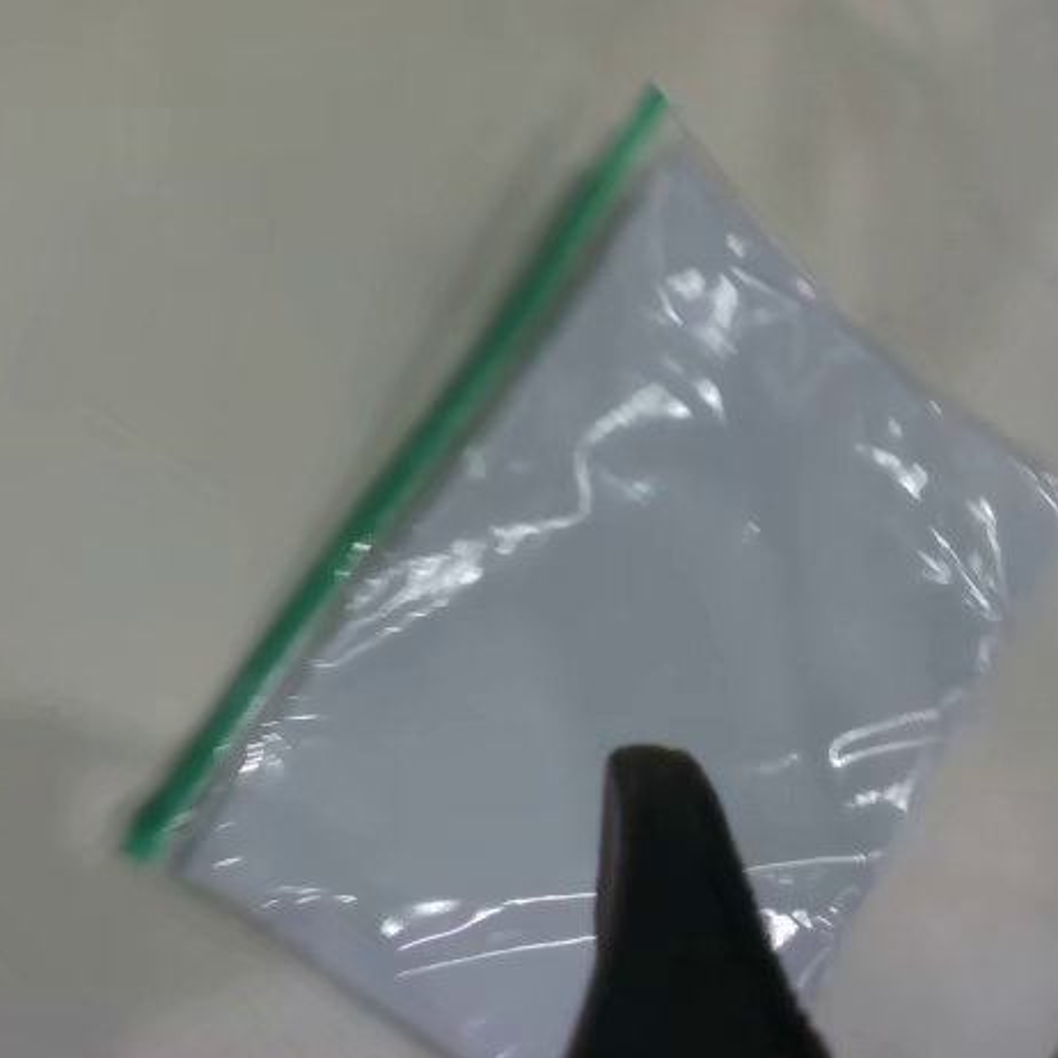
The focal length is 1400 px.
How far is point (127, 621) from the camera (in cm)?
46.7
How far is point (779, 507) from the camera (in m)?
0.518
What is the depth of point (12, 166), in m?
0.438
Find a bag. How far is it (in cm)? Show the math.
Position in the image: (628, 603)
Endpoints: (385, 468), (898, 825)
Size in the image = sqrt((898 - 385)**2 + (825 - 468)**2) = 625 px
True size ~ 23.3 cm
Distance from the camera = focal length * true size / size in the image = 1400 * 23.3 / 625 = 52.2 cm
